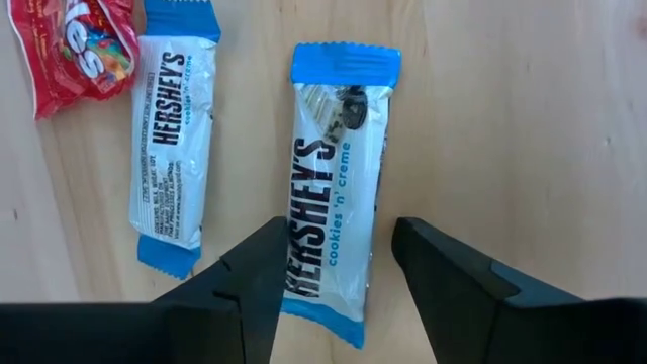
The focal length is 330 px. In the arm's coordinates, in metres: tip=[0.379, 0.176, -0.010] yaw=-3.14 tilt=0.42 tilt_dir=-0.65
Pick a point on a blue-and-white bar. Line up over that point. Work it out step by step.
Blue-and-white bar: pixel (337, 177)
Where the gripper would land: (354, 235)
Offset right in the picture ≈ -0.003 m
Offset up in the picture ≈ 0.021 m
Picture right, in the arm's axes = (cos(yaw), sin(yaw)) = (cos(-3.14), sin(-3.14)) = (-1.000, -0.002)
Picture up, in the arm's axes = (-sin(yaw), cos(yaw)) = (0.002, -1.000)
Move = offset right × picture right + offset up × picture up = -0.003 × (-1.000, -0.002) + 0.021 × (0.002, -1.000) = (0.003, -0.021) m
Goal = tip + move = (0.379, 0.176) + (0.003, -0.021) = (0.382, 0.155) m
Length of the move = √(0.003² + (-0.021)²) = 0.021 m
Lined up already (within 0.02 m)? 0.021 ≥ 0.02, so no
